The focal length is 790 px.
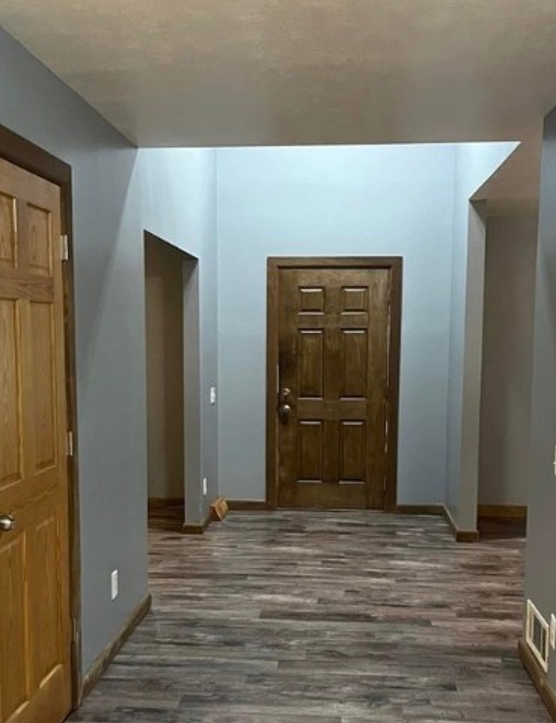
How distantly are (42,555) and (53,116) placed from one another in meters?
1.55

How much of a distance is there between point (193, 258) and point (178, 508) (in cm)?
216

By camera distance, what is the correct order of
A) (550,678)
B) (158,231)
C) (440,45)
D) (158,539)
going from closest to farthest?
1. (440,45)
2. (550,678)
3. (158,231)
4. (158,539)

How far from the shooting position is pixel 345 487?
6.58 m

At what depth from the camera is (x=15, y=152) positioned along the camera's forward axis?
247cm

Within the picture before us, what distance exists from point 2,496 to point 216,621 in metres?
1.98

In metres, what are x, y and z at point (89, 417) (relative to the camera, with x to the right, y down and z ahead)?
(-0.78, 0.24, 3.23)

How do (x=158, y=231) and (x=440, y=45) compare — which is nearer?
(x=440, y=45)

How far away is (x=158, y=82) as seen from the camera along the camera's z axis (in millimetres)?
2922

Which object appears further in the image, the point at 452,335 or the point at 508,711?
the point at 452,335

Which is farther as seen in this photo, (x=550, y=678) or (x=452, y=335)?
(x=452, y=335)

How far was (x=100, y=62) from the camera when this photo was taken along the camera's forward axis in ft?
8.90

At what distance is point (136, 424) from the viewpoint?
3.92m

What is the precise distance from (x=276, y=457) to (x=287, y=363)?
788 mm

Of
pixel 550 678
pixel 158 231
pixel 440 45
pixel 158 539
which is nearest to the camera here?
pixel 440 45

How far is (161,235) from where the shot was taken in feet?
15.5

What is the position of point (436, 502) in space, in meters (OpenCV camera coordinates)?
(1.31, 1.17, 6.50)

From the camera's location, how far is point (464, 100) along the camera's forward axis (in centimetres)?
316

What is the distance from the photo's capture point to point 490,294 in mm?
6382

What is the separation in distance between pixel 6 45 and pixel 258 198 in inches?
164

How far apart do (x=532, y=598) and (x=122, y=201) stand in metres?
2.60

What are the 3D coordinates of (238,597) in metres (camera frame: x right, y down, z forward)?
(-0.22, 1.35, 4.41)

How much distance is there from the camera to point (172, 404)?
6.58 metres
